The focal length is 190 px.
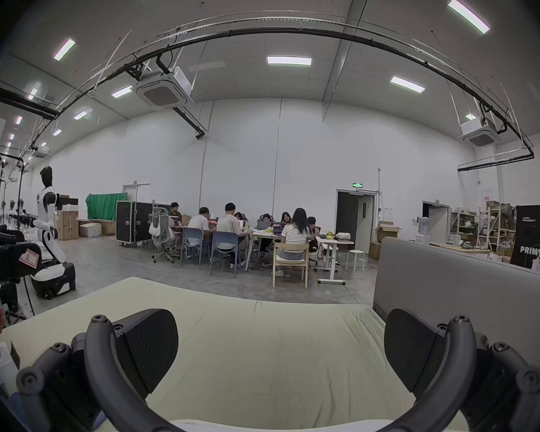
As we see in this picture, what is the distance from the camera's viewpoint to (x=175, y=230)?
3.995 metres

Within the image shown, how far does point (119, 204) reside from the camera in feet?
13.935

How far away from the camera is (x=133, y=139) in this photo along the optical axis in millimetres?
6479

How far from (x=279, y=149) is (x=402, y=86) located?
15.637 feet

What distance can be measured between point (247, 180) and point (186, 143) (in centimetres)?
288.6

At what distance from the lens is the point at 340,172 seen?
588.6 cm

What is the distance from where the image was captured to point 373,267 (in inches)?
164.31

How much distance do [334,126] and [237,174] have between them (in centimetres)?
382.6

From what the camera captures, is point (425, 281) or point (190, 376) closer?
point (190, 376)

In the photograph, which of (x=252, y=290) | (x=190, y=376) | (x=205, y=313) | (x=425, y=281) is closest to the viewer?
(x=190, y=376)

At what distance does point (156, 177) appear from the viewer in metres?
6.388

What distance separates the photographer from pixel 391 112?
5.548 m

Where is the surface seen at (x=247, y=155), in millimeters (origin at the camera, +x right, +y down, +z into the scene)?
(-782, -2049, 6114)

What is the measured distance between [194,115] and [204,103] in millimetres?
608

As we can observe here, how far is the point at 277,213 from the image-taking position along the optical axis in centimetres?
601.9

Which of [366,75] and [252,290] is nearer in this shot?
[252,290]

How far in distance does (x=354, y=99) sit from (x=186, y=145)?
6.438 meters

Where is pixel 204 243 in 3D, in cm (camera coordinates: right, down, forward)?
(-131.6, 54.8, 356.4)

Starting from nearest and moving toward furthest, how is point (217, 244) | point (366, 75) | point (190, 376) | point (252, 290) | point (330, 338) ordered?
point (190, 376) < point (330, 338) < point (252, 290) < point (217, 244) < point (366, 75)

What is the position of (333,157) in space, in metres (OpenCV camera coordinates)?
(2.150, -2.029, 5.905)

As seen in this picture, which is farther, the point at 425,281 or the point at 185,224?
the point at 185,224

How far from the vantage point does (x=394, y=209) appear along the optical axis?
5.726 m

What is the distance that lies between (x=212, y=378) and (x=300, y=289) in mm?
2393
